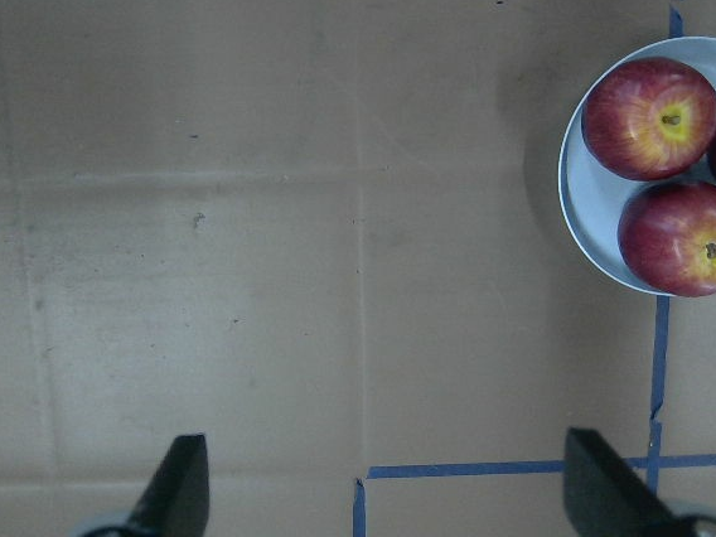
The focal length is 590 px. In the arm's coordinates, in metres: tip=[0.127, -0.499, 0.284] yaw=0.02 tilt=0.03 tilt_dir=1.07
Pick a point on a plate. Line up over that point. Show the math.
Plate: pixel (593, 193)
Spot straight below the gripper: (353, 283)
Error right in the picture ~ 0.172 m
Error up in the picture ~ 0.064 m
Picture right, in the arm's axes = (cos(yaw), sin(yaw)) = (cos(0.02), sin(0.02)) = (1.000, 0.020)
Picture up, in the arm's axes = (-sin(yaw), cos(yaw)) = (-0.020, 1.000)
Move = error right * picture right + error up * picture up = 0.172 * (1.000, 0.020) + 0.064 * (-0.020, 1.000) = (0.171, 0.067) m
Goal = tip + move = (0.127, -0.499) + (0.171, 0.067) = (0.298, -0.432) m
Length of the move = sqrt(0.171**2 + 0.067**2) = 0.184 m
Lined up before the move (within 0.02 m)? 0.184 >= 0.02, so no
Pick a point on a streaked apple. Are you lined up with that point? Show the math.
Streaked apple: pixel (652, 114)
Spot straight below the gripper: (353, 283)
Error right in the picture ~ 0.180 m
Error up in the picture ~ 0.111 m
Picture right, in the arm's axes = (cos(yaw), sin(yaw)) = (cos(0.02), sin(0.02)) = (1.000, 0.020)
Picture up, in the arm's axes = (-sin(yaw), cos(yaw)) = (-0.020, 1.000)
Move = error right * picture right + error up * picture up = 0.180 * (1.000, 0.020) + 0.111 * (-0.020, 1.000) = (0.178, 0.115) m
Goal = tip + move = (0.127, -0.499) + (0.178, 0.115) = (0.305, -0.384) m
Length of the move = sqrt(0.178**2 + 0.115**2) = 0.212 m
Lined up (within 0.02 m)? 0.212 >= 0.02, so no
